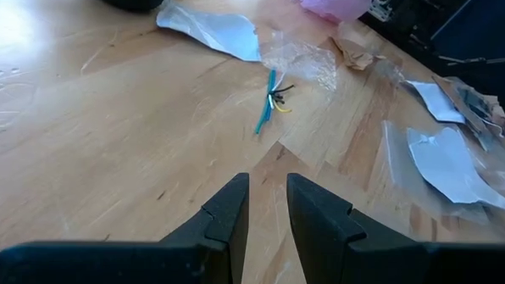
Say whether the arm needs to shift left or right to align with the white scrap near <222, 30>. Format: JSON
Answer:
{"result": "left"}
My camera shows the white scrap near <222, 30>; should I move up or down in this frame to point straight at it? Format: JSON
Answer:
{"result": "up"}
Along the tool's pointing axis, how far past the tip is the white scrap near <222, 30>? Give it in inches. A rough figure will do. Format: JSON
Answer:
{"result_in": 9}
